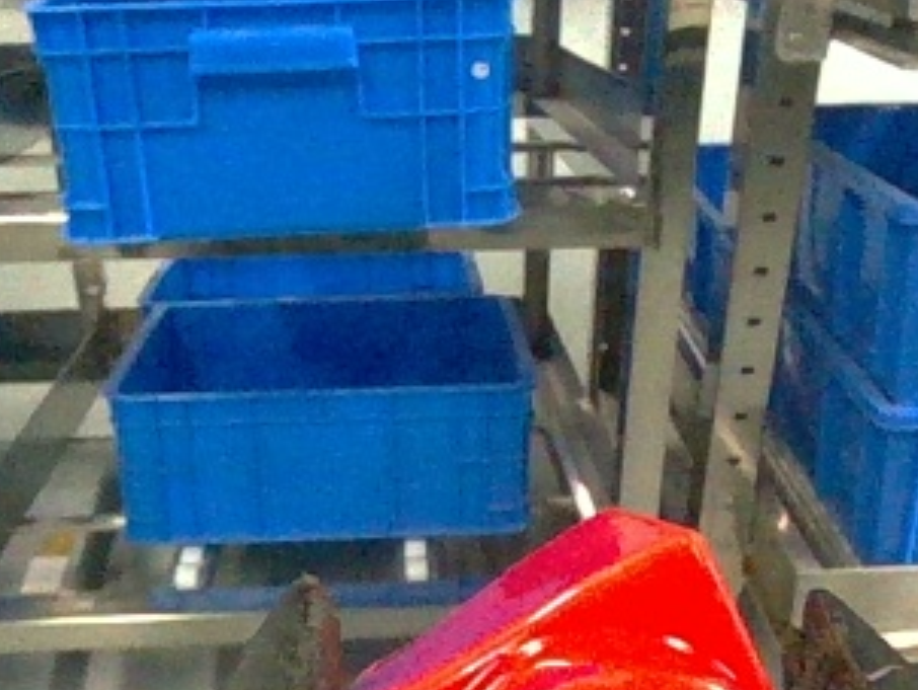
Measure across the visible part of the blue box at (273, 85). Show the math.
Actual size ≈ 30.7 cm
Opposite edges: (53, 96), (512, 75)
Size in the image = √((512 − 53)² + (96 − 75)²) = 459 px
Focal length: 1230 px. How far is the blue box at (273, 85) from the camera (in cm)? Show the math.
Distance = focal length × actual size ÷ size in the image = 1230 × 30.7 ÷ 459 = 82.3 cm
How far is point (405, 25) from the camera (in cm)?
80.2
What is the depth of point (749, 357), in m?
1.084
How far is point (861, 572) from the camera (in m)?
1.061
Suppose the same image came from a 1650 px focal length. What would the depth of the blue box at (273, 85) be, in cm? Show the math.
Distance = focal length × actual size ÷ size in the image = 1650 × 30.7 ÷ 459 = 110.4 cm
